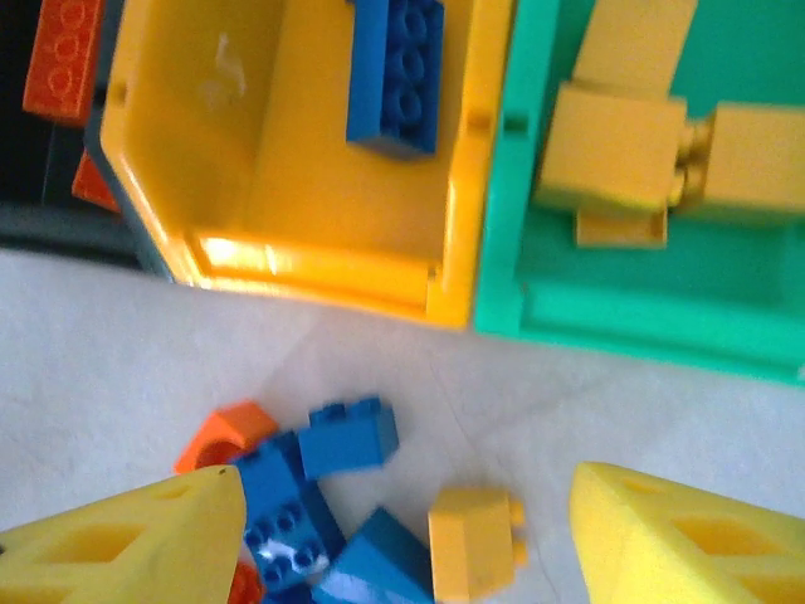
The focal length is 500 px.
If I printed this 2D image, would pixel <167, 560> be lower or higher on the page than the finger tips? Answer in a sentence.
In the 2D image, pixel <167, 560> appears lower than the finger tips.
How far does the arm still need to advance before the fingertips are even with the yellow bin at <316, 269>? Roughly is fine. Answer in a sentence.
Depth-wise, along the approach, the yellow bin at <316, 269> lies in front of the fingers by 4 in.
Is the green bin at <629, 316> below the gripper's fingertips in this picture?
No.
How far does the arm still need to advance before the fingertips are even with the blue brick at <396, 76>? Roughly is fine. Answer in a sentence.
Depth-wise, along the approach, the blue brick at <396, 76> lies in front of the fingers by 5 in.
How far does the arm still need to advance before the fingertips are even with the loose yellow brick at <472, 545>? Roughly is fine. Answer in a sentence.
Depth-wise, along the approach, the loose yellow brick at <472, 545> lies in front of the fingers by 2 in.
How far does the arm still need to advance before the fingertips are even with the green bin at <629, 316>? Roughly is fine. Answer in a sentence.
Depth-wise, along the approach, the green bin at <629, 316> lies in front of the fingers by 3 in.
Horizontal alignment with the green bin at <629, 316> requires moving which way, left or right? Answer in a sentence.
To center on the green bin at <629, 316>, the arm must translate right.
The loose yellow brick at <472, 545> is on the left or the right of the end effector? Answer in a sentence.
In this image, the loose yellow brick at <472, 545> sits on the gripper's right.
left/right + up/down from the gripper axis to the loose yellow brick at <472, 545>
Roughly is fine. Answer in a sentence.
The sideways and vertical offset from the gripper's axis to the loose yellow brick at <472, 545> is 1 in to the right and 3 in down.
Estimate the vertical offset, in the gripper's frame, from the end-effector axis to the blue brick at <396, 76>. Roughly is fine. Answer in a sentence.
In the tool frame, the vertical correction needed to align with the blue brick at <396, 76> is 3 in up.
